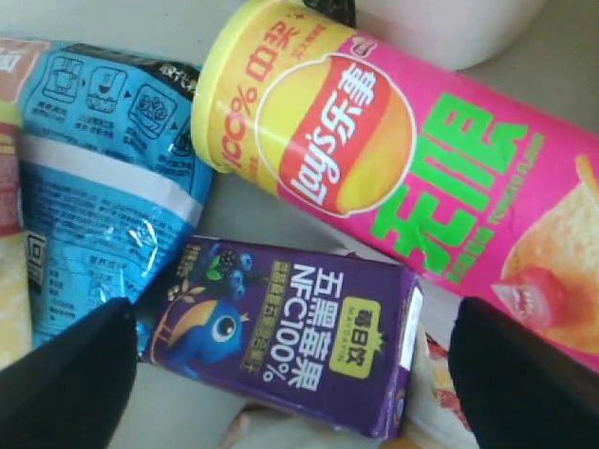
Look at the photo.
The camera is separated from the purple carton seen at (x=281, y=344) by 14.9 centimetres.
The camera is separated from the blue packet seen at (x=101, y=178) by 17.1 centimetres.
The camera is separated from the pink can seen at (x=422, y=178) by 13.2 centimetres.
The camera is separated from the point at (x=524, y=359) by 8.4 centimetres.
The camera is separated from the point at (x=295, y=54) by 14.5 centimetres.
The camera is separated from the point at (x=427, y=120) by 13.4 centimetres.
